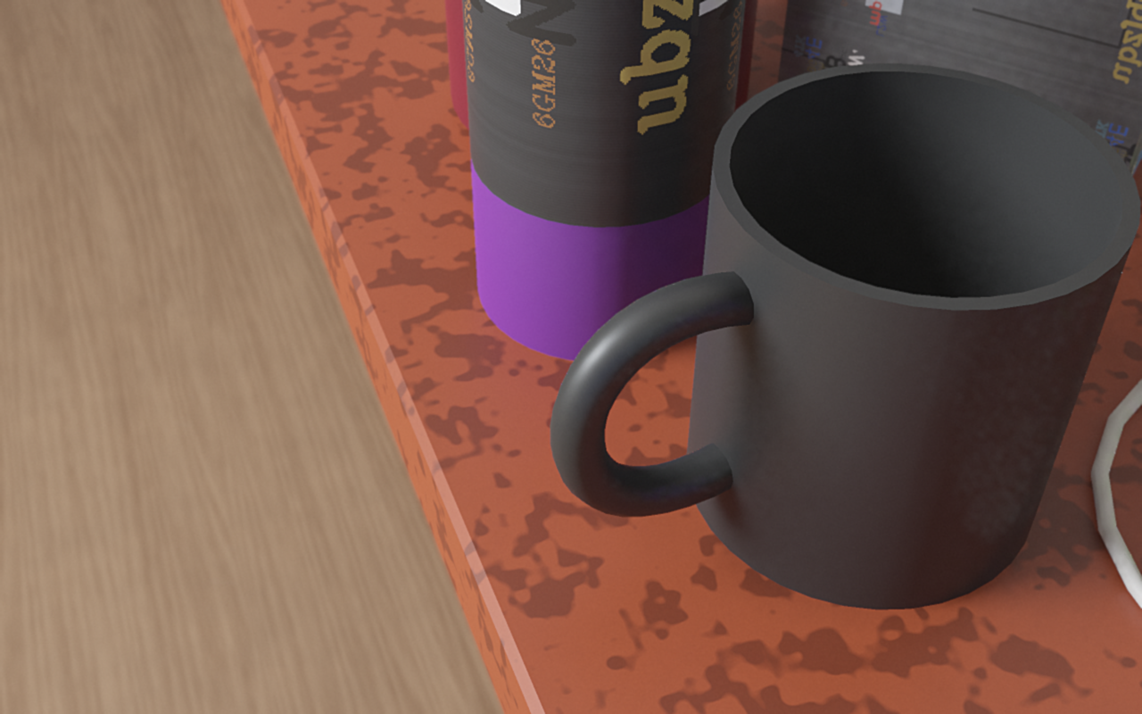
Please tell me the depth of the mug near (856, 379) as seen from the camera.

Around 9.2 inches.

What's the as-the-crow-flies distance from the spot at (1005, 14) to the mug near (856, 379)?

roughly 6.2 inches

Range to the spot at (1047, 15)?

Close to 13.5 inches.

Depth estimate for the spot at (293, 483), please.

Looks like 48.9 inches.

